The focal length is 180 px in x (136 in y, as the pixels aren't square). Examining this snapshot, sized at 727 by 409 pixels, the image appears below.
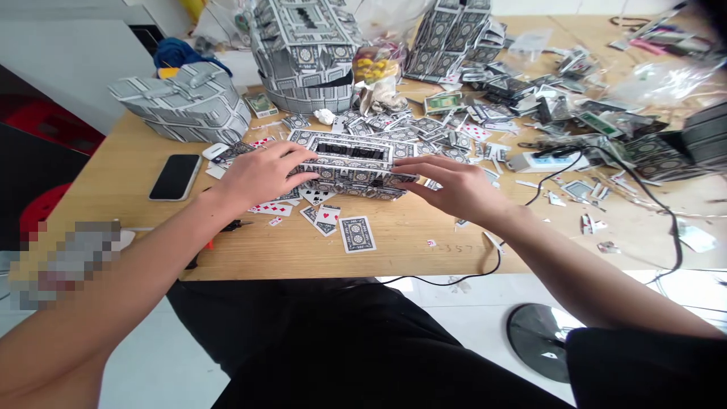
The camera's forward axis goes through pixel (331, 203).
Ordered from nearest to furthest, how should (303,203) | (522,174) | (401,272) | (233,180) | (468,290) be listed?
(233,180)
(401,272)
(303,203)
(522,174)
(468,290)

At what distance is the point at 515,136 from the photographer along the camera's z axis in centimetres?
44.7

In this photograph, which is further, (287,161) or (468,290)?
(468,290)

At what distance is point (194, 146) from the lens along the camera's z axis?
0.429 m

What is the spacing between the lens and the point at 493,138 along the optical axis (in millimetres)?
446

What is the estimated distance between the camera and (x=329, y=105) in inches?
17.93

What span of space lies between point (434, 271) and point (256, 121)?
60.8cm

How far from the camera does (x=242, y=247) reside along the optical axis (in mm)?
324

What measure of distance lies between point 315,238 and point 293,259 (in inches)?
2.37

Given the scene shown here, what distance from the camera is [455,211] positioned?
0.754ft

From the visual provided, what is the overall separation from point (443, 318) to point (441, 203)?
1115mm

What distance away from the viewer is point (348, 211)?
358 mm

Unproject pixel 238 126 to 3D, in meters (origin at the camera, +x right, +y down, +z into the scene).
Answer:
(-0.215, -0.236, 0.410)

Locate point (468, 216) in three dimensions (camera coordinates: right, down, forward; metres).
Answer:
(0.173, 0.022, 0.225)

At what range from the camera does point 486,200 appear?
0.208 meters

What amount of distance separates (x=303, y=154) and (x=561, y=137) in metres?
0.651

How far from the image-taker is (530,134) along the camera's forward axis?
45.9 cm

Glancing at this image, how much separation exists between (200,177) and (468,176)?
1.632 feet

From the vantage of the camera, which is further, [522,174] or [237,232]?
[522,174]

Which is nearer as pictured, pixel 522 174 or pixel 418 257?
pixel 418 257

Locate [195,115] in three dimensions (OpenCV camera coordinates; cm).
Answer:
(-26.2, -22.5, 34.1)

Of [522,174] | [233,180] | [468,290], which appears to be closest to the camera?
[233,180]

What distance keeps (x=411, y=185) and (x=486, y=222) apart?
110 millimetres
